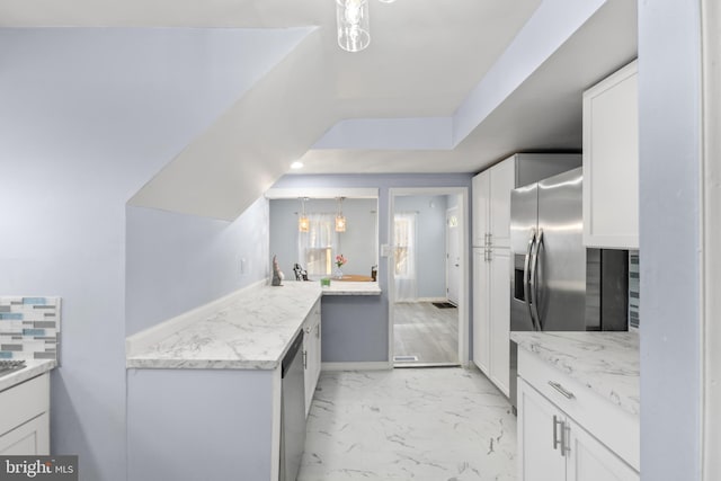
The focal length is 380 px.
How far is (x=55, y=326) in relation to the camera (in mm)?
1647

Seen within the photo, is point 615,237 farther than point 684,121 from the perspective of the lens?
Yes

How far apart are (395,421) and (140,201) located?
231cm

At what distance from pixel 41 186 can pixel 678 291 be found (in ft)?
7.24

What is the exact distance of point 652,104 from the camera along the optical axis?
729mm

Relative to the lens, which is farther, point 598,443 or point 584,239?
point 584,239

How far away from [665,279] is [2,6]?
2.32m

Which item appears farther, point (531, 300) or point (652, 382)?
point (531, 300)

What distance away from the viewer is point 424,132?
9.49ft

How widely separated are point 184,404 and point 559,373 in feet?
5.03

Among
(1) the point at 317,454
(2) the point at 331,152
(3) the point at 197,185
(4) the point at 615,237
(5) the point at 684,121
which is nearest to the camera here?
(5) the point at 684,121

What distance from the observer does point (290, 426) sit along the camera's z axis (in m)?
1.89

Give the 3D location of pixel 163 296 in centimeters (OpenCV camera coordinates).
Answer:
(-103, 29, 200)

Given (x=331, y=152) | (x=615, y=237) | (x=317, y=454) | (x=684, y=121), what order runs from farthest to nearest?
(x=331, y=152) > (x=317, y=454) > (x=615, y=237) > (x=684, y=121)

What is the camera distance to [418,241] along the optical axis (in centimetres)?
828

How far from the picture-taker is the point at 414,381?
371 centimetres

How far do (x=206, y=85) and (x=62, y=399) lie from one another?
1.50m

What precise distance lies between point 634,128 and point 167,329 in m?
2.29

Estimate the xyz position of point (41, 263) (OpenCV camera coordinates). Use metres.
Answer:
(-1.39, 0.10, 1.66)

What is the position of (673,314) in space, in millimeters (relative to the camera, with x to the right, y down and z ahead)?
(552, 131, 676)

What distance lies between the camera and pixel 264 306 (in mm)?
2922

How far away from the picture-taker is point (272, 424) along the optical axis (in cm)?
163

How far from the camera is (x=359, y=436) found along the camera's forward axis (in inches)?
105
